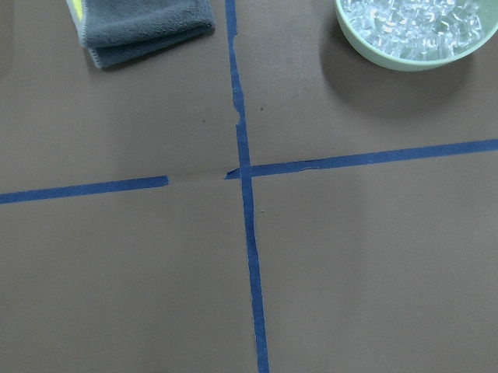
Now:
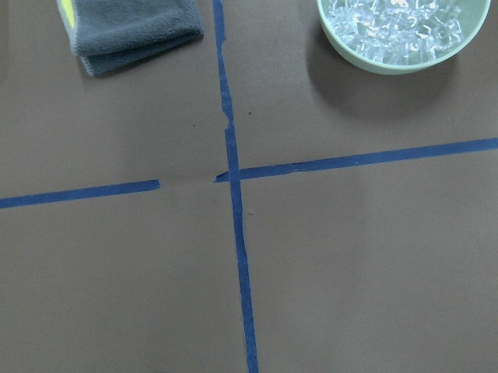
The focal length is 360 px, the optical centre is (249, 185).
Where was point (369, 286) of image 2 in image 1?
[383, 287]
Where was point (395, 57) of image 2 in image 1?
[413, 52]
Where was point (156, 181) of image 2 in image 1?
[165, 177]
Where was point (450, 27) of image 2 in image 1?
[470, 23]
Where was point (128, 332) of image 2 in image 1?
[133, 333]
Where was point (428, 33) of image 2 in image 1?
[446, 29]
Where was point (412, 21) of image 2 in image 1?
[429, 17]
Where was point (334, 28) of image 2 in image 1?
[351, 22]
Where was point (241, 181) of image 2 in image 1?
[253, 178]
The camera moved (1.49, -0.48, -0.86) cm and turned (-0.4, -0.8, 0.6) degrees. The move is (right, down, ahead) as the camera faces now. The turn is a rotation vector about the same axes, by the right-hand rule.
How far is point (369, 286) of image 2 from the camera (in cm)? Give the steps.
In image 1: (383, 287)
Lens distortion: small
Corrected for the turn = (383, 287) rotated by (0.4, 0.8, -0.6) degrees = (390, 283)
Disparity in x = 390 - 369 = 21 px
Pixels from centre = 390 - 249 = 141 px
Depth = (focal length × move right - pixels from centre × move ahead) / disparity = (360 × 1.49 - 141 × (-0.86)) / 21 = (536.4 - (-121.26)) / 21 = 657.66 / 21 = 31.3 cm
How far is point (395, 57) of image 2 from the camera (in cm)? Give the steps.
In image 1: (413, 52)
Lens distortion: small
Corrected for the turn = (413, 52) rotated by (0.4, 0.8, -0.6) degrees = (418, 47)
Disparity in x = 418 - 395 = 23 px
Pixels from centre = 418 - 249 = 169 px
Depth = (focal length × move right - pixels from centre × move ahead) / disparity = (360 × 1.49 - 169 × (-0.86)) / 23 = (536.4 - (-145.34)) / 23 = 681.74 / 23 = 29.6 cm
